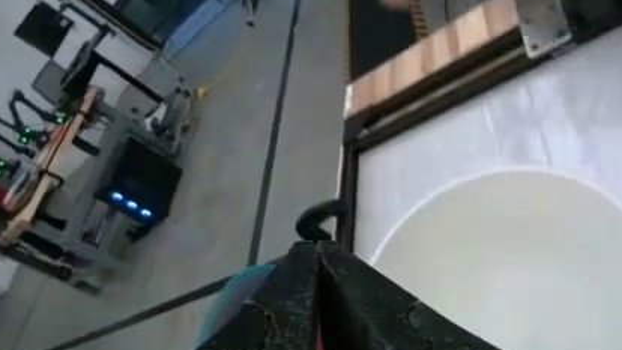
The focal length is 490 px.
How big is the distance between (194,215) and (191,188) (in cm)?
31.1

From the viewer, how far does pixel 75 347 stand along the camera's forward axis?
3207 mm

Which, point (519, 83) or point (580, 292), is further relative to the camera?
point (519, 83)

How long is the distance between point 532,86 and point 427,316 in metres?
0.620

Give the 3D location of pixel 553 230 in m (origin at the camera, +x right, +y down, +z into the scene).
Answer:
(0.128, 0.029, 0.268)

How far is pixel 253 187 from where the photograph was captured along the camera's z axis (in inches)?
105.65

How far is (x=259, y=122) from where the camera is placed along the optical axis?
10.026 ft

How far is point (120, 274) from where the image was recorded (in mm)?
3306

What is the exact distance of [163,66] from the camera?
4.880 m

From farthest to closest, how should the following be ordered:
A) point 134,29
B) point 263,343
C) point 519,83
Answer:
point 134,29 → point 519,83 → point 263,343

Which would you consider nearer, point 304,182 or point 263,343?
point 263,343

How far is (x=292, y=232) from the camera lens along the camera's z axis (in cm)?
221.0

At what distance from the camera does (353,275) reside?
86 millimetres

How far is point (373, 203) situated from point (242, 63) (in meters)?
3.346

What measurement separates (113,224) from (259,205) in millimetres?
1460

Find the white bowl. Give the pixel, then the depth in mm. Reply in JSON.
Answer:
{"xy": [520, 265], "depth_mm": 289}

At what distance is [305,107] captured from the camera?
108.42 inches

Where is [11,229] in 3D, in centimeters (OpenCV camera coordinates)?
(-180.8, 32.6, 277.3)
